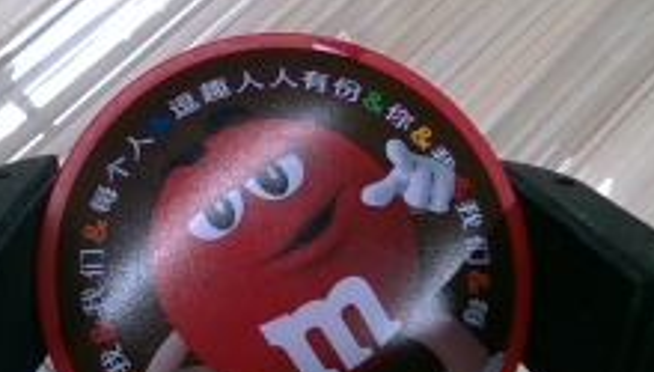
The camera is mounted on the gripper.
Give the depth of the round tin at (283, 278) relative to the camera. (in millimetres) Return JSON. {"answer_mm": 80}
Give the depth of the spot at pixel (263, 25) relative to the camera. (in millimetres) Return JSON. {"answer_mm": 209}
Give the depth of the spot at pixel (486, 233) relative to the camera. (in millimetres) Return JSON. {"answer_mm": 86}
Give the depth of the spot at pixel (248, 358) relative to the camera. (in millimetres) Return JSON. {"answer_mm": 78}
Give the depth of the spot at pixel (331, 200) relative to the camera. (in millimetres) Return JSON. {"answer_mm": 82}
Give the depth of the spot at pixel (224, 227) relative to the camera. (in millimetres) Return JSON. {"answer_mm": 80}
